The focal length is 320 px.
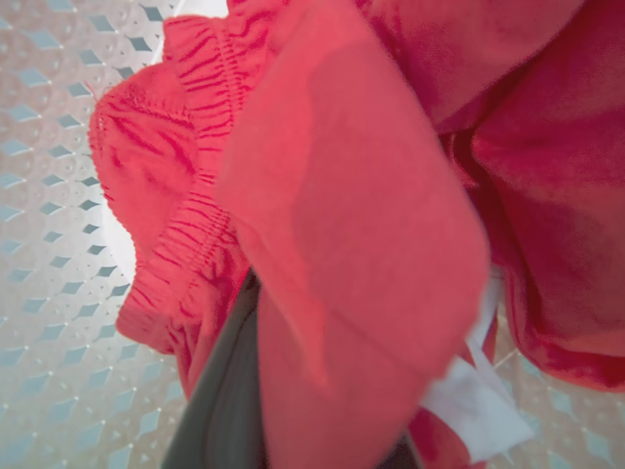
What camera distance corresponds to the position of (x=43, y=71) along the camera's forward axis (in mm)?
84

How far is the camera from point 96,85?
0.099 m

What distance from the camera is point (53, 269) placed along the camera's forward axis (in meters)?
0.106

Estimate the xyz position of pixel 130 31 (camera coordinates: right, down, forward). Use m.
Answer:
(-0.061, -0.069, 0.098)

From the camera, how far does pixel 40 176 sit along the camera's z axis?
9.7 centimetres

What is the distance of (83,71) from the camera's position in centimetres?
9.3

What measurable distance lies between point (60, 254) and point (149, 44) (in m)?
0.084

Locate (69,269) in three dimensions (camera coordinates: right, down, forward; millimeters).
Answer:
(-92, 13, 111)

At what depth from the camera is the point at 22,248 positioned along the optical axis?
0.096 m

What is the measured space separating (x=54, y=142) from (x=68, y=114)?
0.010 metres

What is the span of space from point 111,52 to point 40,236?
6.9 cm

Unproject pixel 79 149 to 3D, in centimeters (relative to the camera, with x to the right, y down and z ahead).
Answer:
(-8.5, -3.1, 10.6)

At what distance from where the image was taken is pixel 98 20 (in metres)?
0.089

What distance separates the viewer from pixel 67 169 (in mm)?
104

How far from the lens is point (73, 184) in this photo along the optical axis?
10.9cm
